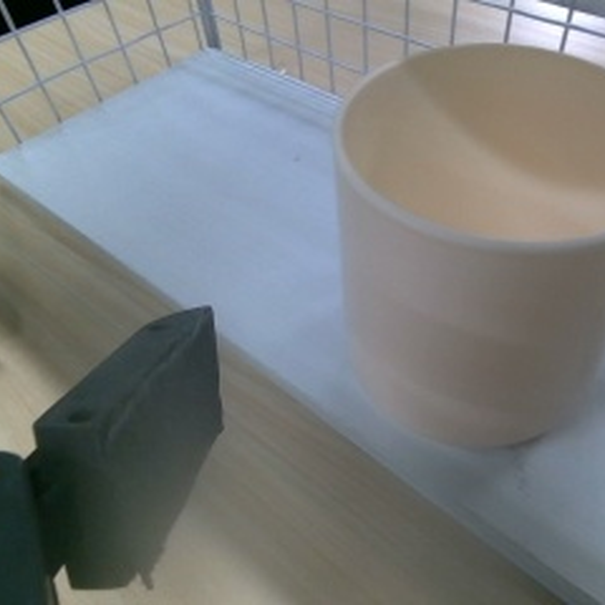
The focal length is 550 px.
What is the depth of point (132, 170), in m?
0.274
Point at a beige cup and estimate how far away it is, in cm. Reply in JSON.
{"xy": [510, 157], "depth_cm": 16.8}
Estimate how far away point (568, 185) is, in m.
0.162
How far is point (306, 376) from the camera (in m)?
0.191
